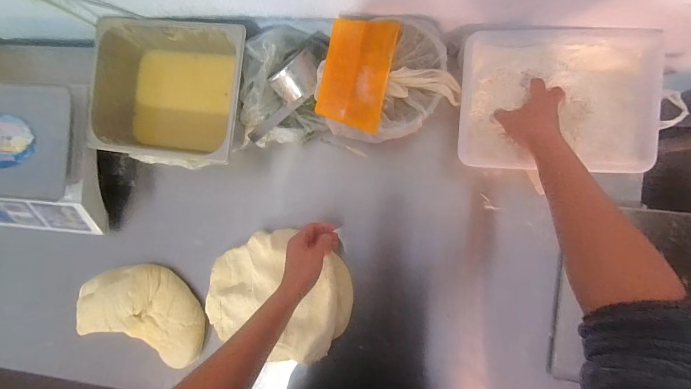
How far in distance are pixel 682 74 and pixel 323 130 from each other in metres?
0.757

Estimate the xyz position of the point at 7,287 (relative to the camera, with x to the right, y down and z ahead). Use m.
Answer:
(-1.202, 0.329, 1.133)

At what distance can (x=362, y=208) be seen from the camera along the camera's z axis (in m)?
1.180

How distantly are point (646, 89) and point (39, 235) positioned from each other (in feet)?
5.857

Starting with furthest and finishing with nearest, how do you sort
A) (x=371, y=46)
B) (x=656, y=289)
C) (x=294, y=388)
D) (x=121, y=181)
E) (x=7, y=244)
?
(x=7, y=244) > (x=121, y=181) > (x=294, y=388) > (x=371, y=46) > (x=656, y=289)

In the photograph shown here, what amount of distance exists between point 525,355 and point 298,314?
475 mm

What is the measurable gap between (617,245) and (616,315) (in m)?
0.083

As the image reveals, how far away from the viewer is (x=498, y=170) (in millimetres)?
648

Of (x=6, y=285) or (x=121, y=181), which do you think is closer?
(x=121, y=181)

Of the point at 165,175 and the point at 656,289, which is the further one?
the point at 165,175

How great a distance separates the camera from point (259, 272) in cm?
66.7

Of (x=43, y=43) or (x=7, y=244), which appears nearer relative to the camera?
(x=43, y=43)

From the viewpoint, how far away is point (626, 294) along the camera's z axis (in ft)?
1.144

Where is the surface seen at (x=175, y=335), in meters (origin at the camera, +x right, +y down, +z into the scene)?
(-0.375, 0.310, 0.702)

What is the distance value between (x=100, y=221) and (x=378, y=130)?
2.193 ft

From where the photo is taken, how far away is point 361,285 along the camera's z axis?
1.155 metres

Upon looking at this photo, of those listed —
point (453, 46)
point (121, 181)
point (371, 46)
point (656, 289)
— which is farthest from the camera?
point (121, 181)

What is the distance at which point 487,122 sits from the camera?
582 mm

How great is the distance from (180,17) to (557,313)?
3.117 feet

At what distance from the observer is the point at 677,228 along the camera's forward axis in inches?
24.03

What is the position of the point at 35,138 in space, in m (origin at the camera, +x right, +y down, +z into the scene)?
(-0.655, -0.118, 0.674)

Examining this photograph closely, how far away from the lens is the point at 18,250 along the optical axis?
3.763 feet

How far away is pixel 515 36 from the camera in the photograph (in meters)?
0.550
